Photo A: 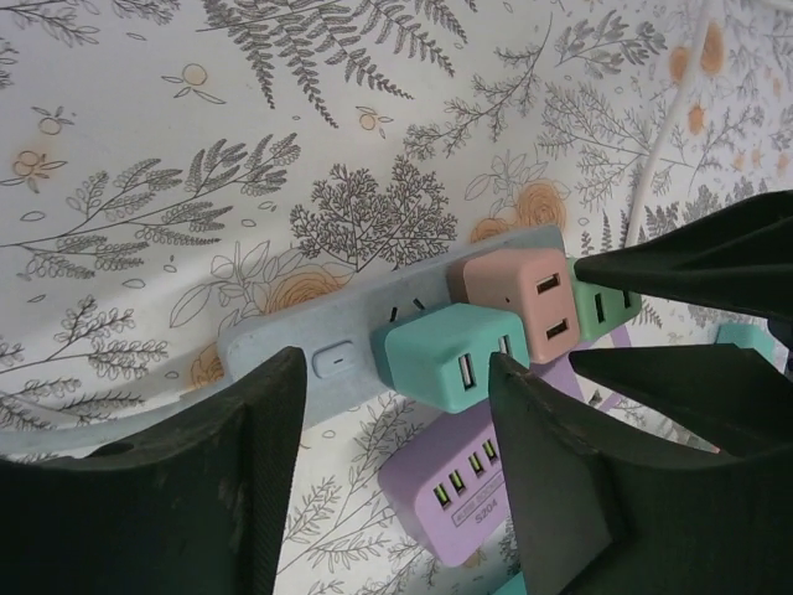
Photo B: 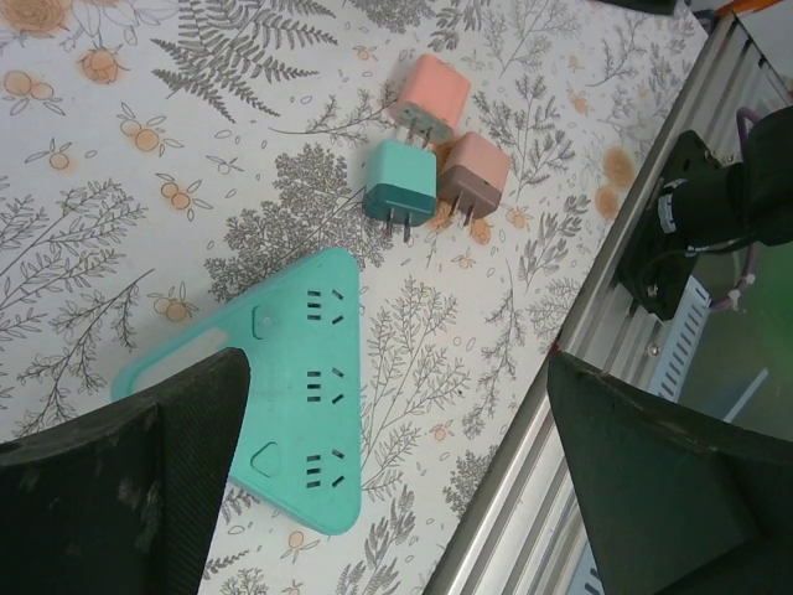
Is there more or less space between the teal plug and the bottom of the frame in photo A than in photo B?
less
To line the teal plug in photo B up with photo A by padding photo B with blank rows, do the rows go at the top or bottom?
top
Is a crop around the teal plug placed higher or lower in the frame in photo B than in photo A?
higher
